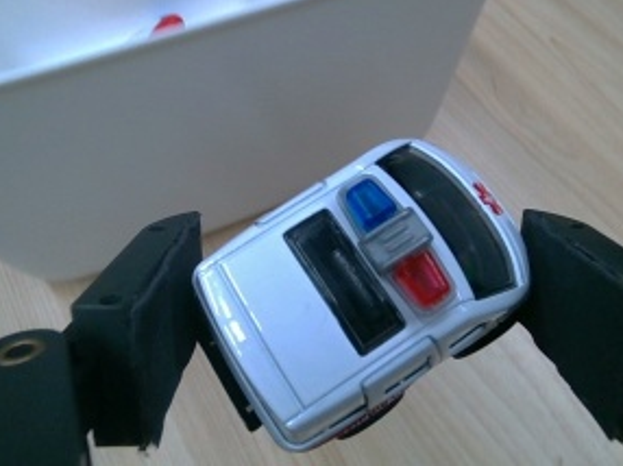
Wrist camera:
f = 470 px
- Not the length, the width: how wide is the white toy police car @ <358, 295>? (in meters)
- 0.036 meters
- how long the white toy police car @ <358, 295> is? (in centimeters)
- 5.4 centimeters
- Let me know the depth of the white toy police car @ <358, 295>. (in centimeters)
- 7.8 centimeters
